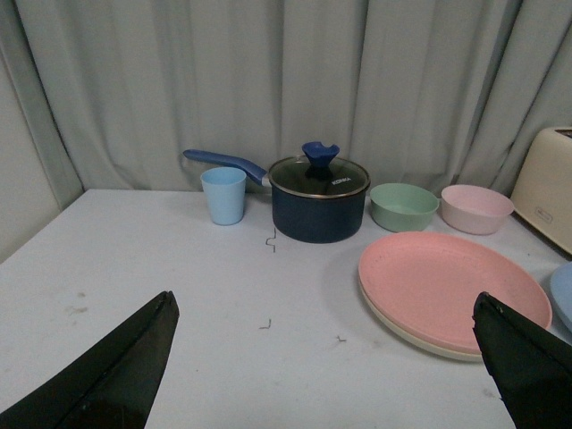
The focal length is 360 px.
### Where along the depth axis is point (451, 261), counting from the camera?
52.3 cm

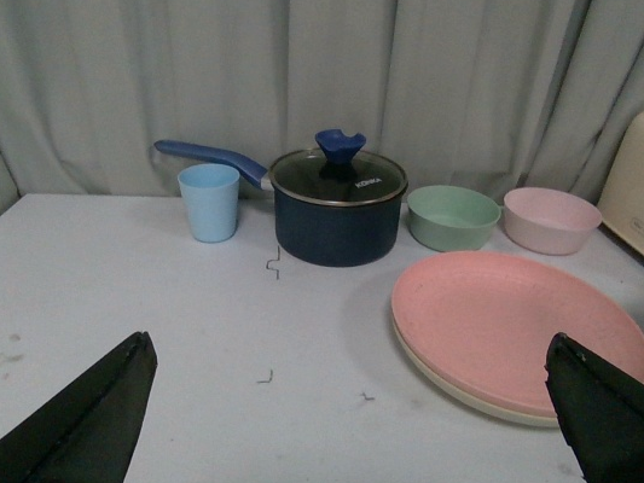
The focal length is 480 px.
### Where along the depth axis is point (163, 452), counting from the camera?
35.9 cm

